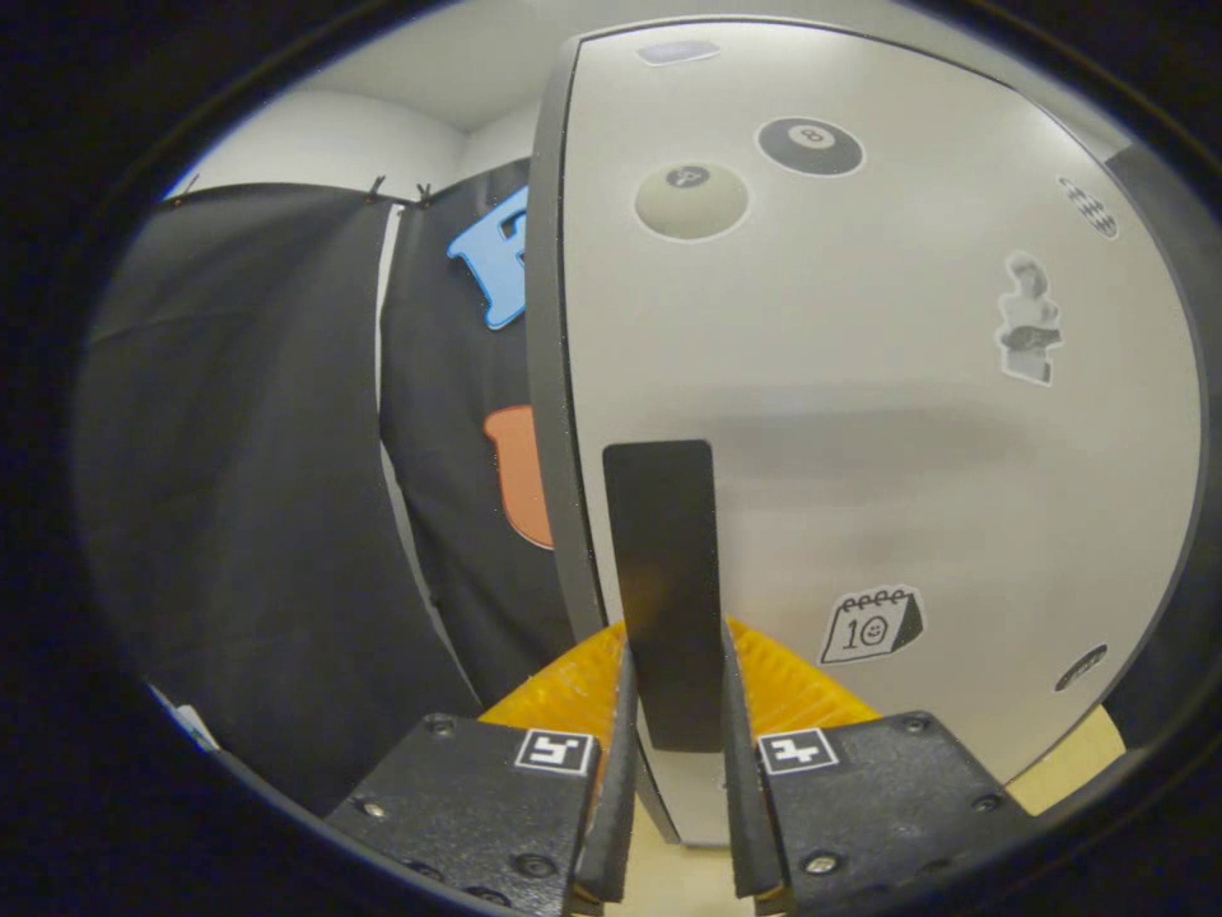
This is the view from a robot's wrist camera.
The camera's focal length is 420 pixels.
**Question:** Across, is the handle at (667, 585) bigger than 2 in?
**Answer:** no

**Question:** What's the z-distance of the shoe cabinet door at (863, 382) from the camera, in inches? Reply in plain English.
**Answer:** The shoe cabinet door at (863, 382) sits 5.2 in from the camera.

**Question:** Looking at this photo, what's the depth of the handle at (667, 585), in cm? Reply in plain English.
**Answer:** From the lens, the handle at (667, 585) is about 12.0 cm away.

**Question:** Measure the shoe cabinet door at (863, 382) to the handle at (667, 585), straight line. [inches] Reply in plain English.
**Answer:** The distance separating the shoe cabinet door at (863, 382) and the handle at (667, 585) is roughly 4.0 in.

